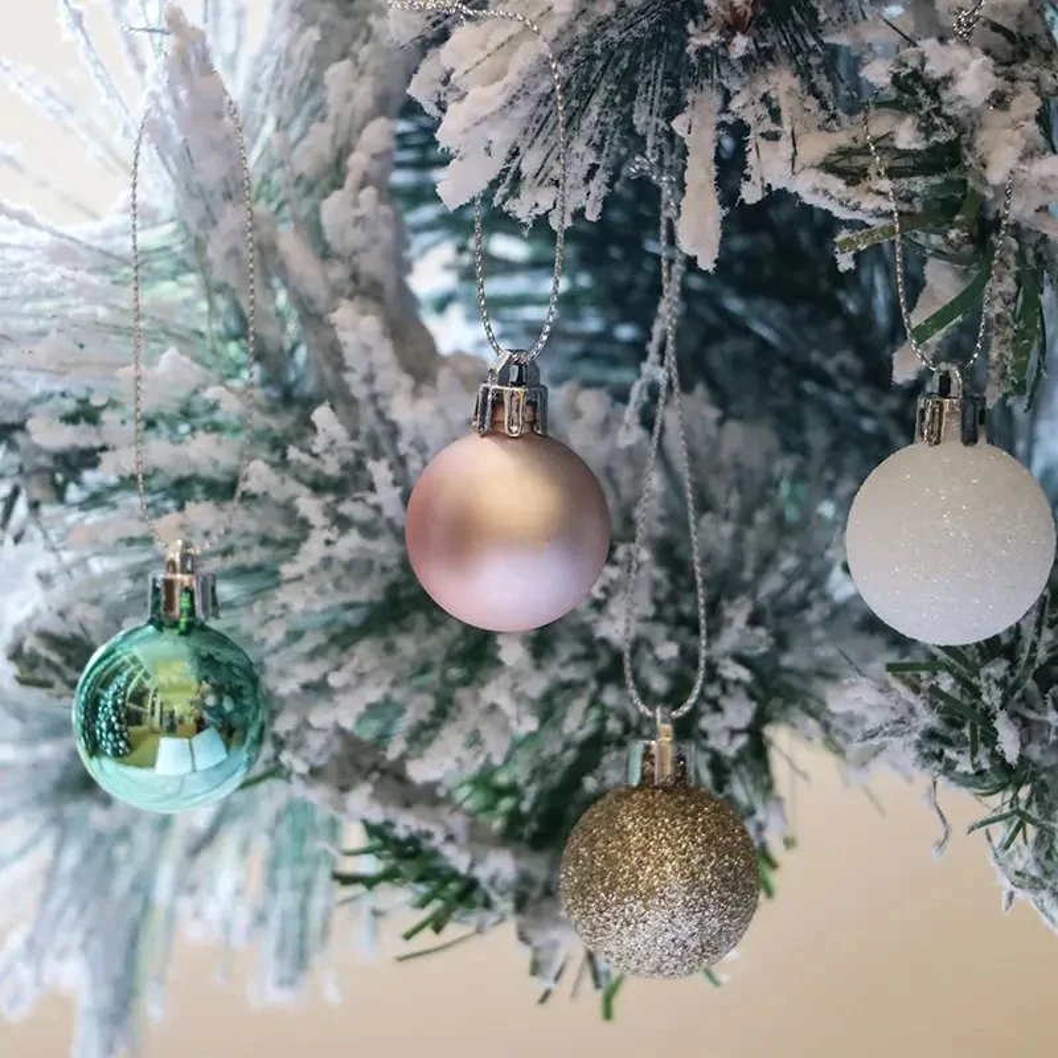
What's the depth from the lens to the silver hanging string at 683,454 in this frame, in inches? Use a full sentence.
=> The camera sees the silver hanging string at 683,454 at a depth of 10.9 in.
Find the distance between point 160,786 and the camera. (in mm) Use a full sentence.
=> The camera is separated from point 160,786 by 257 mm.
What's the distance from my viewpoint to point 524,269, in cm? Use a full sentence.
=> The z-distance from the camera to point 524,269 is 27.8 cm.
